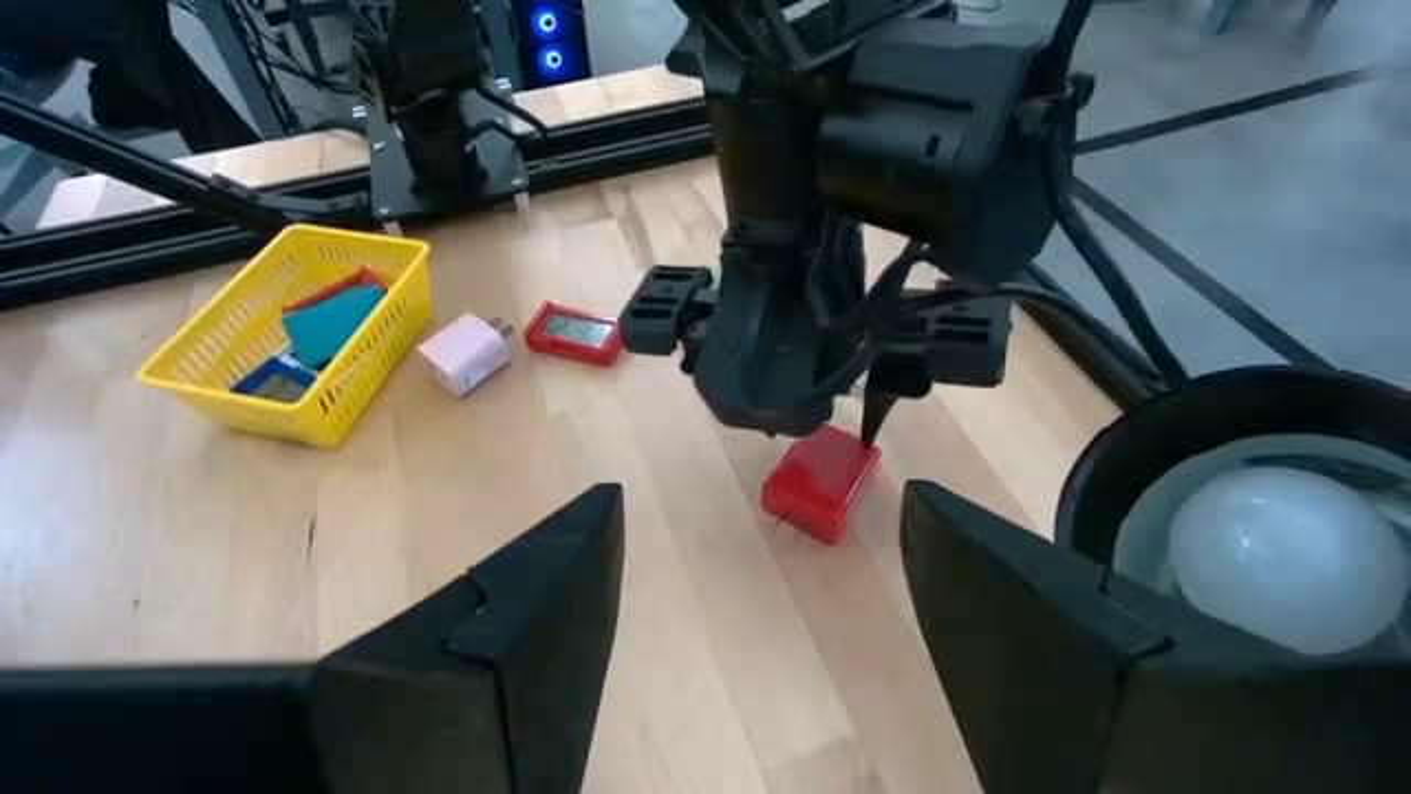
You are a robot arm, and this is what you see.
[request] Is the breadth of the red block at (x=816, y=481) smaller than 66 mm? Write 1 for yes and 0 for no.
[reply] 1
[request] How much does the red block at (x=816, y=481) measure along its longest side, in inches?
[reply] 2.3 in
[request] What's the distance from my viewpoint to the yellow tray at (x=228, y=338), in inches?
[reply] 18.0 in
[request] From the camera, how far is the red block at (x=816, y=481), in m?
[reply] 0.383 m
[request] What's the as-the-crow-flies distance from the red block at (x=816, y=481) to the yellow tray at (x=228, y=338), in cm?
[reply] 38.3 cm
